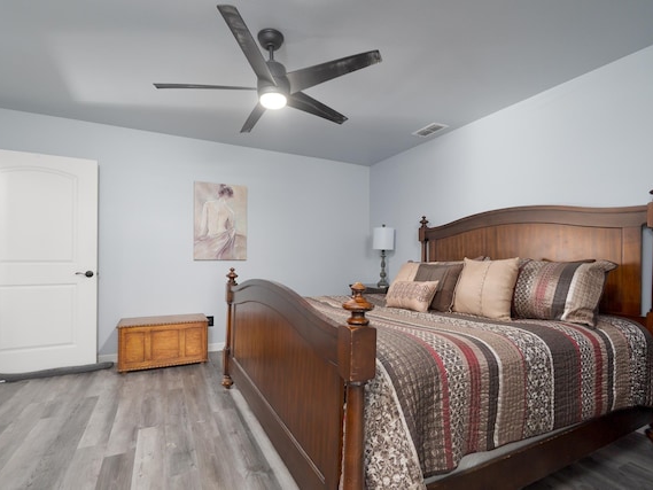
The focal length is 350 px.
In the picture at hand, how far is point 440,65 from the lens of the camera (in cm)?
244

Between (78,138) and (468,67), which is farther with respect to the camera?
(78,138)

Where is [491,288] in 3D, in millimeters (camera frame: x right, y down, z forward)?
(1102, 291, 2314)

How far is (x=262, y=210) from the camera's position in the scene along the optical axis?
14.3 feet

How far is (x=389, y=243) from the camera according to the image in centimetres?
431

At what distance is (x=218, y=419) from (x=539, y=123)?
3.34m

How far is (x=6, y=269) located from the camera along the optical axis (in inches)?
122

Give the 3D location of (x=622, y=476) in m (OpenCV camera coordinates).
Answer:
(1.52, 1.19, 1.78)

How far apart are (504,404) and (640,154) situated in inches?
79.0

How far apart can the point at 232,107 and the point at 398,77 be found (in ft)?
4.91

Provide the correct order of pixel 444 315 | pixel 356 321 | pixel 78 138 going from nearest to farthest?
pixel 356 321 < pixel 444 315 < pixel 78 138

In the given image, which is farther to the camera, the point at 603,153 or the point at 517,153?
the point at 517,153

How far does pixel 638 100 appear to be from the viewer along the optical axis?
229 cm

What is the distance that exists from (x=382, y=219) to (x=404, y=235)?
0.51 metres

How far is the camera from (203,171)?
4032mm

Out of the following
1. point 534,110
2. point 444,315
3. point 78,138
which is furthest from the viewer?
point 78,138

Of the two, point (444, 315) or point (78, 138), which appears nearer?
point (444, 315)

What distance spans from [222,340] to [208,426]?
1.90m

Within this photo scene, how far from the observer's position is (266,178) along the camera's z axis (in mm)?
4387

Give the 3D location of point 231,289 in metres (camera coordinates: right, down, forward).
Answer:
(-0.81, 0.38, 2.93)

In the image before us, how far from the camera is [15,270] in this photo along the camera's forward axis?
3140mm

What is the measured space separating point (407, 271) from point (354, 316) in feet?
6.60

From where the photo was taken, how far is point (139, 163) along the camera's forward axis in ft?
12.2
